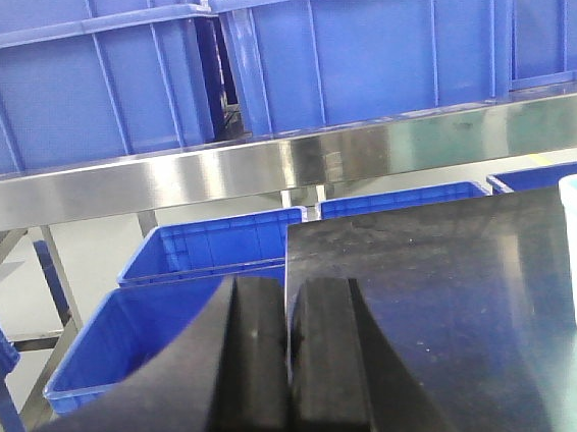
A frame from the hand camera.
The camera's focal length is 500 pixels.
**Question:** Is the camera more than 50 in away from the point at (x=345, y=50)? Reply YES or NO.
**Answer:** NO

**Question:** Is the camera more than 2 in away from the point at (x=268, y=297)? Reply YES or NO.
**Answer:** YES

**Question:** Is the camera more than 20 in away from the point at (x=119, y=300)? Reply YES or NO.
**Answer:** YES

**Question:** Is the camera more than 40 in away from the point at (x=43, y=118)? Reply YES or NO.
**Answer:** NO

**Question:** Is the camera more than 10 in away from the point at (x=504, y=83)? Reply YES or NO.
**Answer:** YES

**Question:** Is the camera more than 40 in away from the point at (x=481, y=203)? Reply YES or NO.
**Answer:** NO

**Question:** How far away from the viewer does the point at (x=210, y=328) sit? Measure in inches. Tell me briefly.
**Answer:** The point at (x=210, y=328) is at a depth of 4 in.

